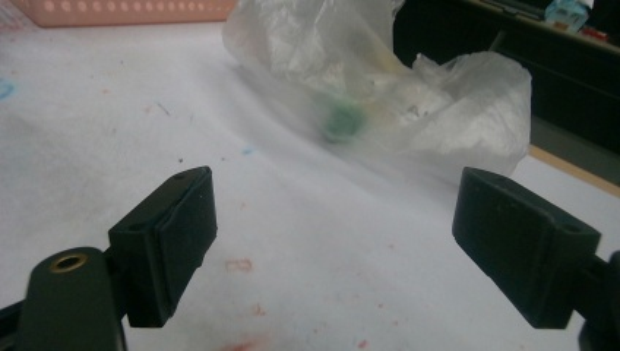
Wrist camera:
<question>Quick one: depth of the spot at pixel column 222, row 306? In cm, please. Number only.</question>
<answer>15.6</answer>
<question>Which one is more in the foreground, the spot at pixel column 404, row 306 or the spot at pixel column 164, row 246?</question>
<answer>spot at pixel column 164, row 246</answer>
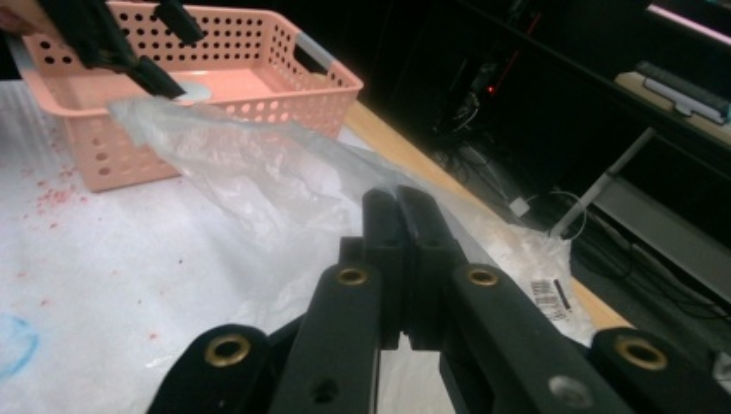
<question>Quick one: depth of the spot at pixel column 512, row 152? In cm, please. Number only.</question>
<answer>184.1</answer>
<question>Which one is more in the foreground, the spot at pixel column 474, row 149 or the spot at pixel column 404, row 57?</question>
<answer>spot at pixel column 404, row 57</answer>
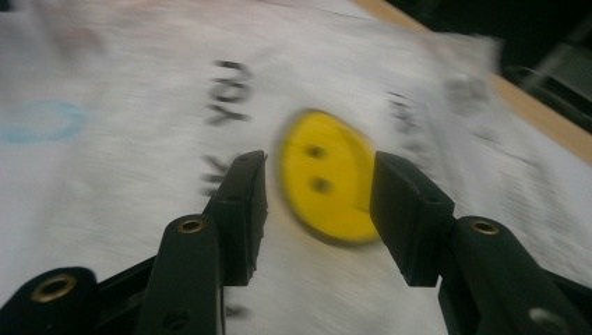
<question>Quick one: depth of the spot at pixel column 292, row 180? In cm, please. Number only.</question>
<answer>22.7</answer>
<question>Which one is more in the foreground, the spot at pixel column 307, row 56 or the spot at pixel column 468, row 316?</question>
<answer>spot at pixel column 468, row 316</answer>
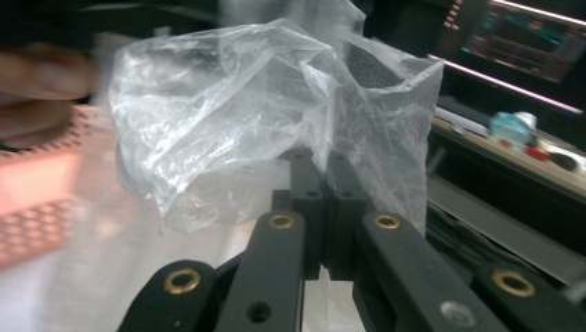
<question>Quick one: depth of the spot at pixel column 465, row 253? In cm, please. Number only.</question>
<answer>165.5</answer>
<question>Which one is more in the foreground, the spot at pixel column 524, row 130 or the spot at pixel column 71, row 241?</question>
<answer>spot at pixel column 71, row 241</answer>
